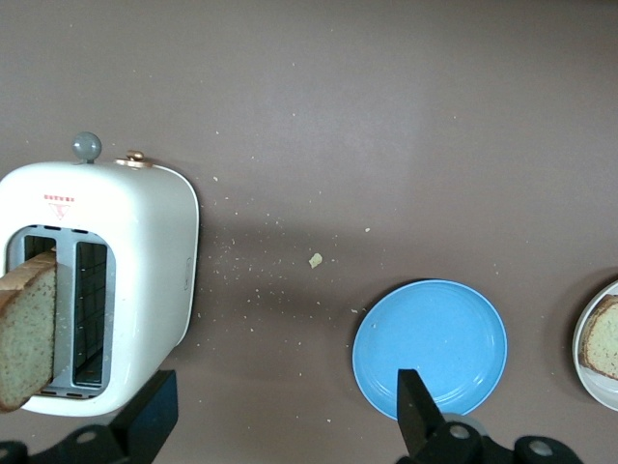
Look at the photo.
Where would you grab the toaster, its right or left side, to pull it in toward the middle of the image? Right.
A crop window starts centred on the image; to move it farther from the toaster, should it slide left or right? Right.
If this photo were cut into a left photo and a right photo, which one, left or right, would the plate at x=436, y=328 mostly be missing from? Left.
